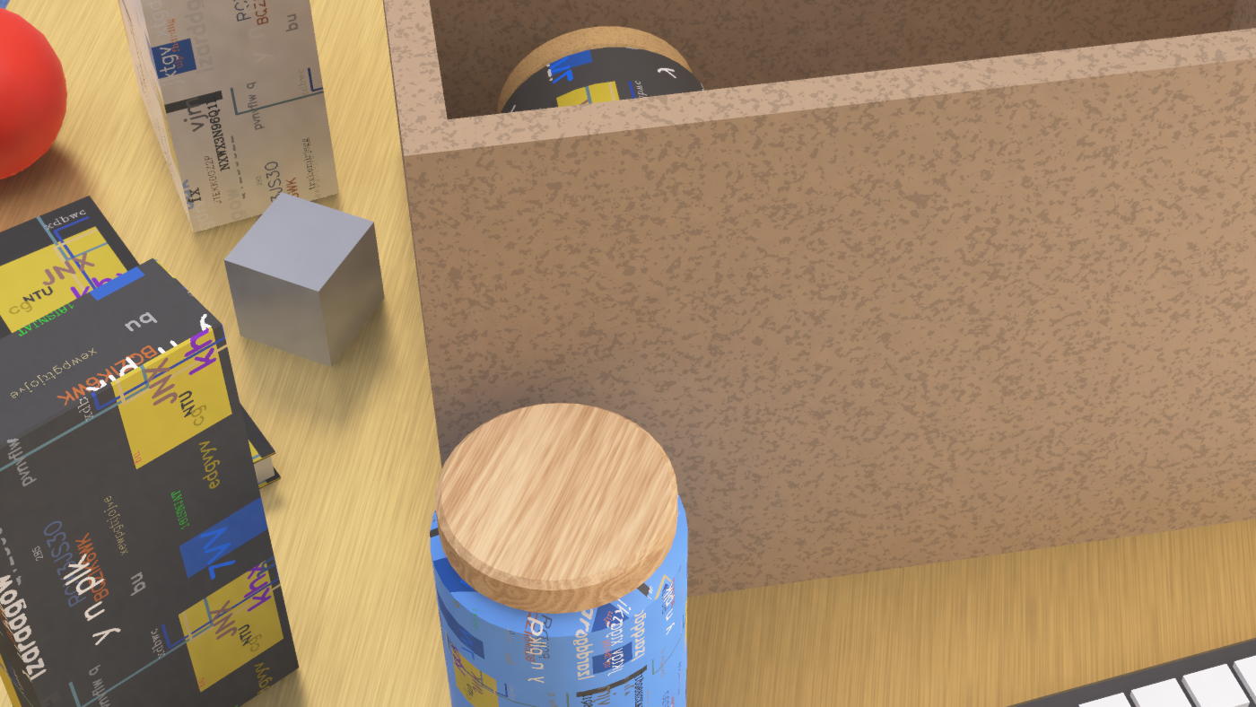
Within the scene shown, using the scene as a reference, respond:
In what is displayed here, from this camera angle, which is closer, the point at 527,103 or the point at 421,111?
the point at 421,111

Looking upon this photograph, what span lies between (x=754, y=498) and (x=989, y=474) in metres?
0.083

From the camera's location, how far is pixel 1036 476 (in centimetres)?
72.5

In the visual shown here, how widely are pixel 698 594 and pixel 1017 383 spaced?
0.140 metres

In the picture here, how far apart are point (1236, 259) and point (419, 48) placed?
0.265 metres

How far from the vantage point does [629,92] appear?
0.792 meters

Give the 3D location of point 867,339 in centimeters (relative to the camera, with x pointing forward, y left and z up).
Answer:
(66.0, -7.6, 0.4)

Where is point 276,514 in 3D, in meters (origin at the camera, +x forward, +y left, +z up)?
(0.772, 0.130, -0.059)

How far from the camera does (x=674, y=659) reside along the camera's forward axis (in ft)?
2.118

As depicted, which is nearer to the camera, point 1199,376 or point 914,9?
point 1199,376

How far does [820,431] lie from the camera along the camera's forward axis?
2.259 feet

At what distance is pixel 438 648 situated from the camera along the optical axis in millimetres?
730

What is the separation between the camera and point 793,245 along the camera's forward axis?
0.624 meters

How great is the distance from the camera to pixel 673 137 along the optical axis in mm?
586

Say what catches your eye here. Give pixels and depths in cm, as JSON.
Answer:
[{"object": "block", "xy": [305, 279], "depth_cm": 79.6}]

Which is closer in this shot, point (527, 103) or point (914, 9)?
point (527, 103)

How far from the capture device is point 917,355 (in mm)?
669

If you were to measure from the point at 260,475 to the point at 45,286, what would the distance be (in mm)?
132
